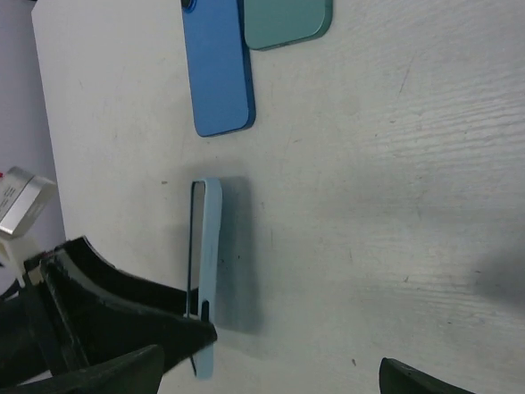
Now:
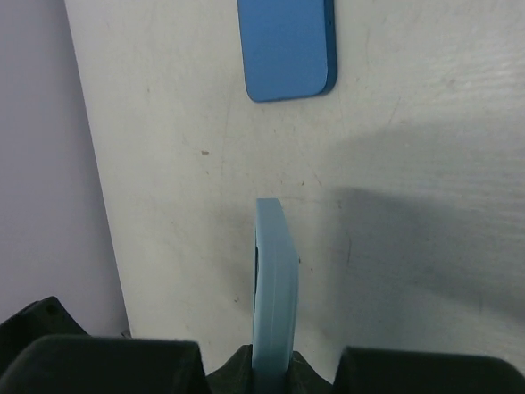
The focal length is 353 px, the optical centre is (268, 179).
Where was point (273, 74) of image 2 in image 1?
[214, 115]
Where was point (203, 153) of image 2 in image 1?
[162, 182]
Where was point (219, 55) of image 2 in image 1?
[175, 104]
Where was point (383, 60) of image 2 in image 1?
[280, 102]
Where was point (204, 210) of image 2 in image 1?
[162, 234]
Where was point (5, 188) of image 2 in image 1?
out of view
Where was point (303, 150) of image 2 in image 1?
[237, 169]
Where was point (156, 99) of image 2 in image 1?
[123, 143]
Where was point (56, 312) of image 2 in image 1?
moved
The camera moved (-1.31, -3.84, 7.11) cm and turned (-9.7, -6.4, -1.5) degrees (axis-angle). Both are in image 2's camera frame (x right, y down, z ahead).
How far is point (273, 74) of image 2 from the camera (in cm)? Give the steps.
Match in image 1: (214, 115)
Lens distortion: small
Corrected for the turn = (214, 115) rotated by (9.7, 6.4, 1.5) degrees = (255, 51)
Parallax in y = 51 - 74 = -23 px
Pixels from centre = 51 - 179 = -128 px
Depth = (focal length * move down - pixels from centre * move ahead) / parallax = (353 * (-3.84) - (-128) * 7.11) / (-23) = (-1355.52 - (-910.08)) / (-23) = -445.44 / (-23) = 19.4 cm
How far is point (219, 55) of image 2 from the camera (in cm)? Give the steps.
Match in image 1: (175, 104)
Lens distortion: small
Corrected for the turn = (175, 104) rotated by (9.7, 6.4, 1.5) degrees = (215, 39)
Parallax in y = 39 - 55 = -16 px
Pixels from centre = 39 - 179 = -140 px
Depth = (focal length * move down - pixels from centre * move ahead) / parallax = (353 * (-3.84) - (-140) * 7.11) / (-16) = (-1355.52 - (-995.4)) / (-16) = -360.12 / (-16) = 22.5 cm
